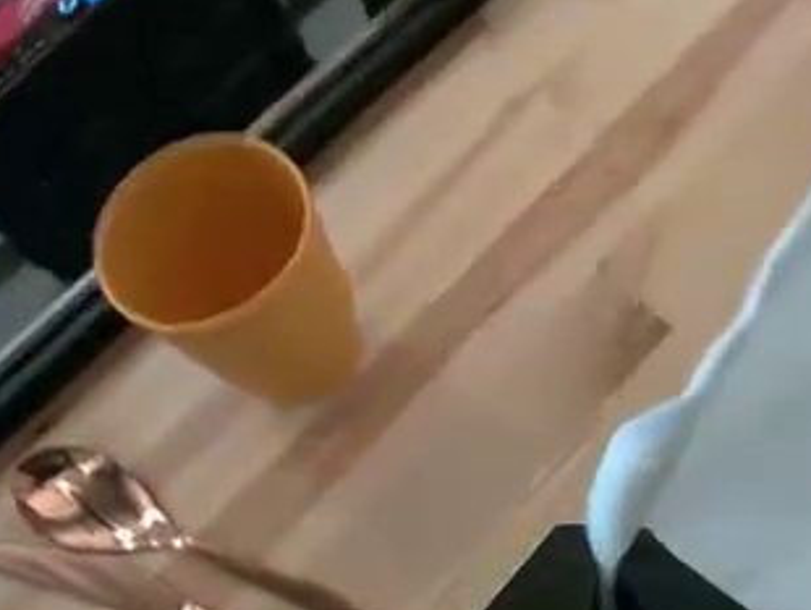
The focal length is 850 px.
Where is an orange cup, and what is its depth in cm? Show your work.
Location: (226, 276)
Endpoints: (166, 146), (276, 401)
Size in the image = sqrt((276 - 166)^2 + (401 - 146)^2) = 278 px
Physical size: about 10.7 cm
Depth = focal length * physical size / size in the image = 850 * 10.7 / 278 = 32.7 cm
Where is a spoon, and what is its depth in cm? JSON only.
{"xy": [90, 509], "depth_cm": 35.0}
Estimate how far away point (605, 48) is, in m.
0.430
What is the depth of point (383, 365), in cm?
38.3
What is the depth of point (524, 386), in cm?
37.1
